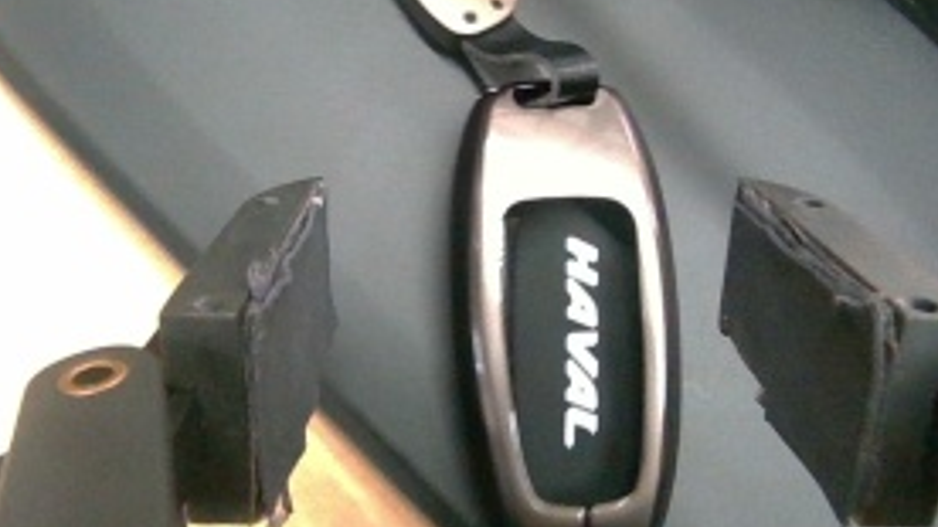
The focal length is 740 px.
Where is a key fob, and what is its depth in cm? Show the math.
Position in the image: (569, 263)
Edges: (473, 338), (673, 325)
Size in pixels = √((673 − 473)² + (338 − 325)²) = 200 px
Physical size ≈ 3.7 cm
Distance = focal length × physical size / size in pixels = 740 × 3.7 / 200 = 13.7 cm
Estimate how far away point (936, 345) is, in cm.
6.8
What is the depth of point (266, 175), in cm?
15.1
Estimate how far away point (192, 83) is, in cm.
15.5
